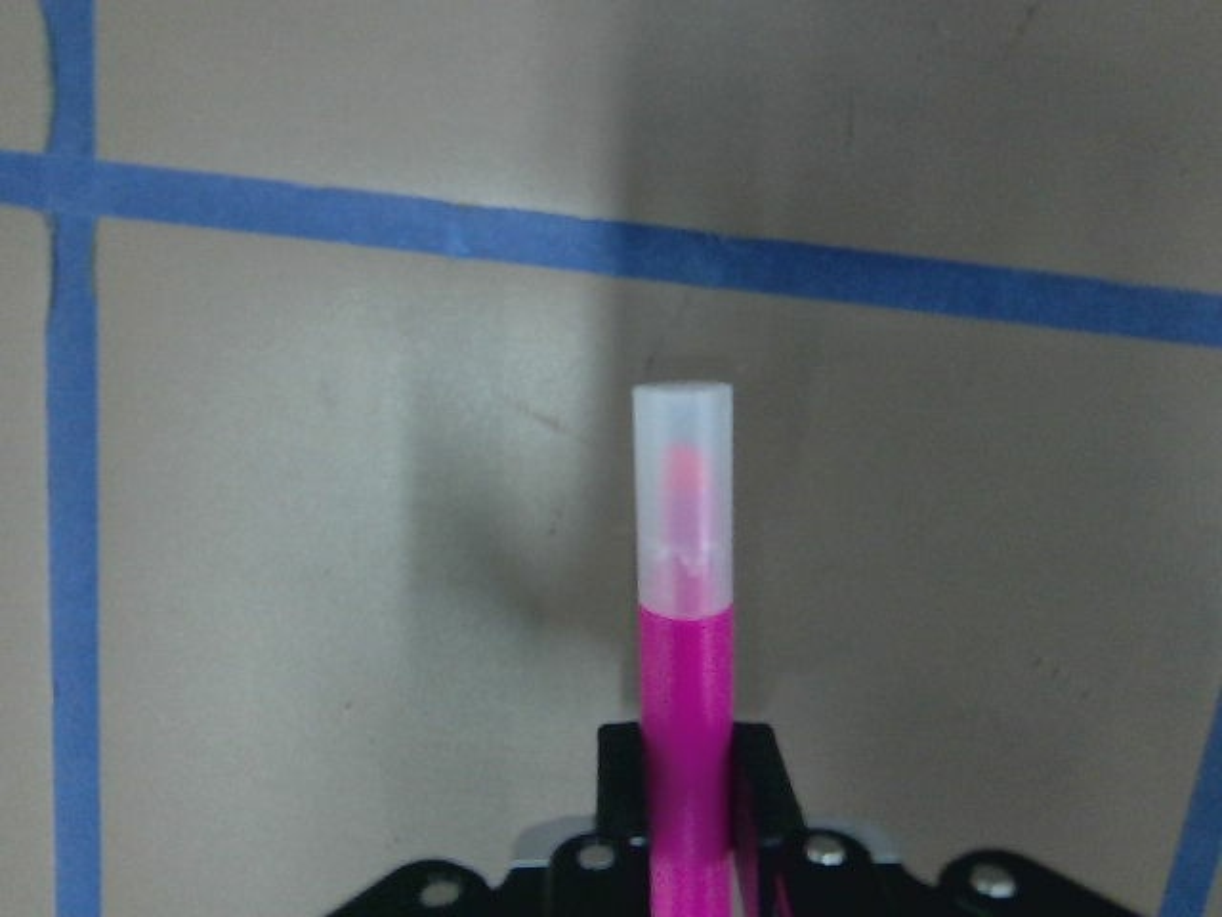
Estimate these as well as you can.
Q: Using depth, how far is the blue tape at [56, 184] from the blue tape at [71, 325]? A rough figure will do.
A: That's roughly 26 mm.
